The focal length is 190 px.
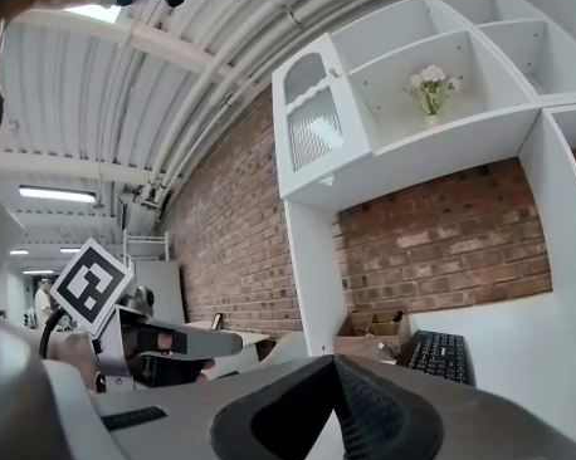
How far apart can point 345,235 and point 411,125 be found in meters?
0.502

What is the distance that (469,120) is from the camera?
267mm

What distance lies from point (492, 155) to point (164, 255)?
12.877ft

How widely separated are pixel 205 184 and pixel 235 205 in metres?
0.746

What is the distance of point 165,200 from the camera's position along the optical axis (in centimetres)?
314.2

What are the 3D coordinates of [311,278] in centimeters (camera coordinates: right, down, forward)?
(7.0, 15.0, 57.6)

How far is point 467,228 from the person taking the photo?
1.492ft

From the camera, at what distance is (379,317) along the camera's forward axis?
0.503 m

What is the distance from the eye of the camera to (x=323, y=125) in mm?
533

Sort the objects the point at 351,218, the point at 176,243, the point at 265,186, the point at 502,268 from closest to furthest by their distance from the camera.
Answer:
the point at 502,268, the point at 351,218, the point at 265,186, the point at 176,243

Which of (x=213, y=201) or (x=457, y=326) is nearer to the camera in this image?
(x=457, y=326)

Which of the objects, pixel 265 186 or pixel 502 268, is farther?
pixel 265 186

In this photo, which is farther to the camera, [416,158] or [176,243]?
[176,243]

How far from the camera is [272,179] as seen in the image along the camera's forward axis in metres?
1.194

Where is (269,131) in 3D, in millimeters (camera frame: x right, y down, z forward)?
(-143, -680, 1299)

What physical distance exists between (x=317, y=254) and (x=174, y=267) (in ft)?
7.233

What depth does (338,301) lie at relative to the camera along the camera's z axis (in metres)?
0.645

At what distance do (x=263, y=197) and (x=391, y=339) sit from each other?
1064 mm

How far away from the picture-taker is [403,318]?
0.419 metres

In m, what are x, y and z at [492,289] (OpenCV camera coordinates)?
(0.636, 0.168, 0.361)

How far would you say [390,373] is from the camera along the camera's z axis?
0.217 ft

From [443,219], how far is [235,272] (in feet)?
4.294

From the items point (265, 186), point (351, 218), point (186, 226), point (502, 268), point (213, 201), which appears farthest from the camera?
point (186, 226)
